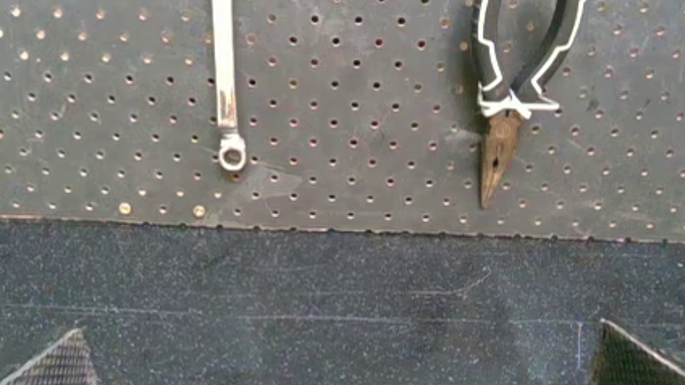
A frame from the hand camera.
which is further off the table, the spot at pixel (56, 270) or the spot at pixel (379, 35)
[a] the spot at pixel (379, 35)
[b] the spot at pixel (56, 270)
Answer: [a]
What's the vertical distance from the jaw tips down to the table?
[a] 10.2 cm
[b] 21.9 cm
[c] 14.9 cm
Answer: [c]
